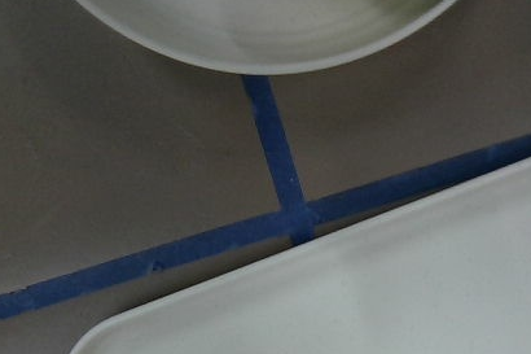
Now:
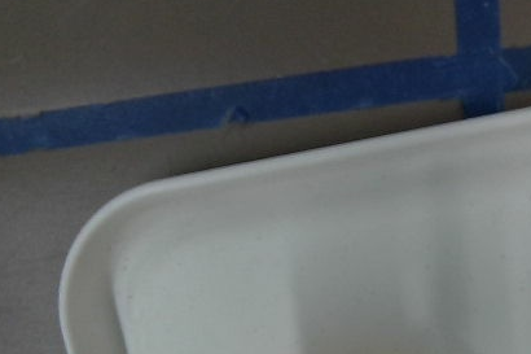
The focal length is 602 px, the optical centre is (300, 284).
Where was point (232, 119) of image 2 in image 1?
[153, 270]
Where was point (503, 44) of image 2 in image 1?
[306, 200]
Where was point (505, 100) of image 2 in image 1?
[315, 230]
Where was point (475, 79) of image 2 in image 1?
[295, 222]
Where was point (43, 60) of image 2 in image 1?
[25, 254]
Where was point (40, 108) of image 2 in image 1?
[27, 284]
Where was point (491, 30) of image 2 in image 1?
[297, 193]
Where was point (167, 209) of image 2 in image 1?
[122, 333]
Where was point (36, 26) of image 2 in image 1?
[18, 234]
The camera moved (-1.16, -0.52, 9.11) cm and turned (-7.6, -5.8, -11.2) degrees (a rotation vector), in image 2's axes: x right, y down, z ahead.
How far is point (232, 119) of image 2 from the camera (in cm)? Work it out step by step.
In image 1: (153, 270)
Lens distortion: small
Without the rotation = (153, 270) rotated by (7.6, 5.8, 11.2) degrees = (227, 168)
Disparity in y = 168 − 119 = 49 px
Pixels from centre = 168 − 284 = -116 px
Depth = (focal length × move down − pixels from centre × move ahead) / disparity = (602 × (-0.52) − (-116) × 9.11) / 49 = (-313.04 − (-1056.76)) / 49 = 743.72 / 49 = 15.2 cm
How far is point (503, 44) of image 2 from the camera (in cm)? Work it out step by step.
In image 1: (306, 200)
Lens distortion: small
Without the rotation = (306, 200) rotated by (7.6, 5.8, 11.2) degrees = (393, 125)
Disparity in x = 393 − 503 = -110 px
Pixels from centre = 393 − 300 = 93 px
Depth = (focal length × move right − pixels from centre × move ahead) / disparity = (602 × (-1.16) − 93 × 9.11) / (-110) = (-698.32 − 847.23) / (-110) = -1545.55 / (-110) = 14.1 cm
